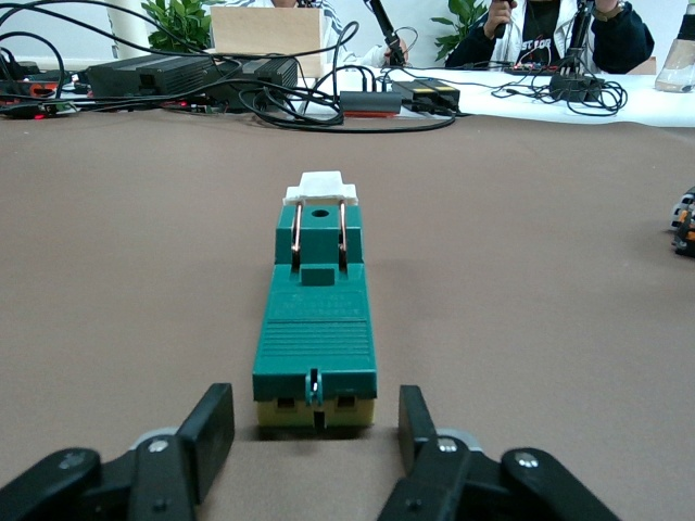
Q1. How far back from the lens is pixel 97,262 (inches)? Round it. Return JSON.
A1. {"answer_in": 10}

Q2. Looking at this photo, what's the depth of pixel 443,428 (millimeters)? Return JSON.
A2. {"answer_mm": 159}

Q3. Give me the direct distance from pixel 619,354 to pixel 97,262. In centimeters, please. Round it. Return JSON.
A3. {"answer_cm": 29}

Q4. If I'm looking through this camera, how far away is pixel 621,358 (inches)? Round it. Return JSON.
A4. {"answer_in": 8}

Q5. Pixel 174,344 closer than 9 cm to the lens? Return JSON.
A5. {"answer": false}

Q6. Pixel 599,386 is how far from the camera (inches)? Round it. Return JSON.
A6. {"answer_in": 7}

